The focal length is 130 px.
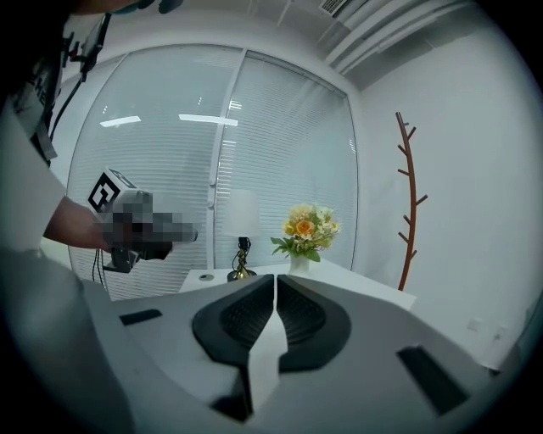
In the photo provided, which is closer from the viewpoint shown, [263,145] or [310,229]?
[310,229]

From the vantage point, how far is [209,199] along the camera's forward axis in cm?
59.8

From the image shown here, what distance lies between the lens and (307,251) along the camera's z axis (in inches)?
11.21

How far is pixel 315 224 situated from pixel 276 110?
0.86m

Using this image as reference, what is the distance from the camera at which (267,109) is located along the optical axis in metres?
0.71

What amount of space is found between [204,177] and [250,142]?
0.32 m

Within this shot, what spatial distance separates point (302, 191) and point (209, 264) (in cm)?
68.3

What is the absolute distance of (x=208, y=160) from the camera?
60.0 cm

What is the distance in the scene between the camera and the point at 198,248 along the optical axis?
586mm

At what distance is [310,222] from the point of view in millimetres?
273

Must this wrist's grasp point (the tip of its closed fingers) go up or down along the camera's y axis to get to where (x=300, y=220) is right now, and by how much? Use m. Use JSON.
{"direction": "up", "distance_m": 0.039}

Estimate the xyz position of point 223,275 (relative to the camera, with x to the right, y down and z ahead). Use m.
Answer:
(-0.231, 0.289, 0.548)

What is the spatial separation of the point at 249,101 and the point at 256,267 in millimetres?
1030

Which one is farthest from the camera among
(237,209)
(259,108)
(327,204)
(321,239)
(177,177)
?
(327,204)

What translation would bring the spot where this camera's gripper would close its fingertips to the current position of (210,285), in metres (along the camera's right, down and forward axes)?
(-0.245, 0.235, 0.348)

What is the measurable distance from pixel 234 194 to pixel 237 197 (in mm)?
15

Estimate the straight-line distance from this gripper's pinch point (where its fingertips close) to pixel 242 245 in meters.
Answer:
0.43

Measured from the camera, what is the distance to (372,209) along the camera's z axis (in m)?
1.09

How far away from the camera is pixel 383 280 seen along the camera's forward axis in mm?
918

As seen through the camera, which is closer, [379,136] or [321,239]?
[321,239]

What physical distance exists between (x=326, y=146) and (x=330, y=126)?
23.0cm

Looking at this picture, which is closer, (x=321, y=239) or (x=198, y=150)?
(x=321, y=239)

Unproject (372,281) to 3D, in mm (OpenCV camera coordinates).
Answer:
(479, 323, 480)

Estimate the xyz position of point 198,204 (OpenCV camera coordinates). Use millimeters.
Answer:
(-374, -50, 590)

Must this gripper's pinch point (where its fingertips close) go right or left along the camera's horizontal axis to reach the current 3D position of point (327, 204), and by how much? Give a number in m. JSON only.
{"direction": "right", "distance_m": 0.401}

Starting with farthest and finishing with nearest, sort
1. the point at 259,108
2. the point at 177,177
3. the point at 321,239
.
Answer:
1. the point at 259,108
2. the point at 177,177
3. the point at 321,239

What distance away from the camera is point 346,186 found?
96.9 cm
